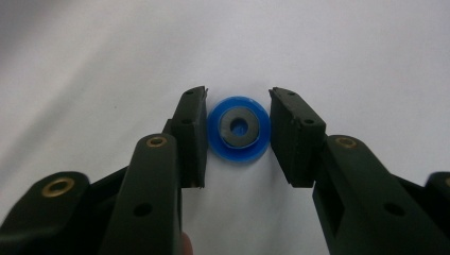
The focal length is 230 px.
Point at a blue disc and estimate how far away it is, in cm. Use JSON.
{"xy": [235, 153], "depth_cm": 10.6}
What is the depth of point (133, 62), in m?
0.114
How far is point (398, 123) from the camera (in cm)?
11.6
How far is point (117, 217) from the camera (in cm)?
5.0
